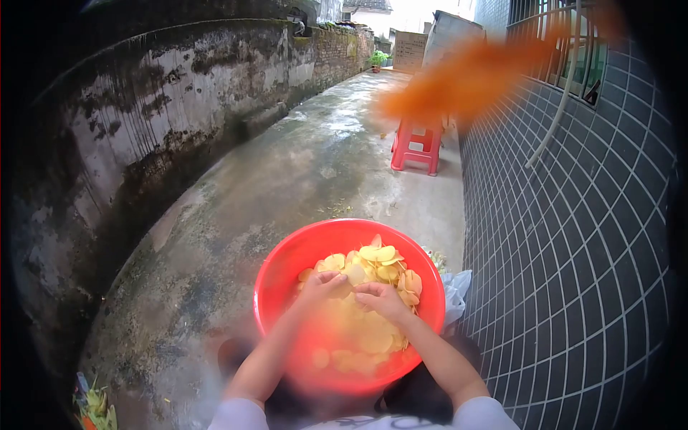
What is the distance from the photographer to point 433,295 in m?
0.574

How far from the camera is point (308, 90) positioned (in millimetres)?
3066

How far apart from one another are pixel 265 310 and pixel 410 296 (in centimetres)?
42.3

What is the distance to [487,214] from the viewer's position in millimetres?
951

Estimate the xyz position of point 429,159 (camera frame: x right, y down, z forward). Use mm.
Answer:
(679, -486, 1656)

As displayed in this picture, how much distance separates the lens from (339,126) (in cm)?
240.7

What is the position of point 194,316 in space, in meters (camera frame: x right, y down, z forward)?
(-0.739, 0.475, 0.800)

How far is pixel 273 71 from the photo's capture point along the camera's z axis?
2.082 m

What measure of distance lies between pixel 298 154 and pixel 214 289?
1.341 metres

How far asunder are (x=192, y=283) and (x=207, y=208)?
61.4 centimetres

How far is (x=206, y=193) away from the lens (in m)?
1.458

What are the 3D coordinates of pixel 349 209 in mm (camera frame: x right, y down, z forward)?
(20, -57, 1402)

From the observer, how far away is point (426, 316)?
1.846 feet

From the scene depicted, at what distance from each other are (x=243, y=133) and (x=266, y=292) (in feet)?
6.298

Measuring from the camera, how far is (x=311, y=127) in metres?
2.343

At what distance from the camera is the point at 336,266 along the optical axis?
2.329 feet

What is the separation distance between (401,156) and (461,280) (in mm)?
1110

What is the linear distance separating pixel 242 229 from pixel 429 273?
3.560ft
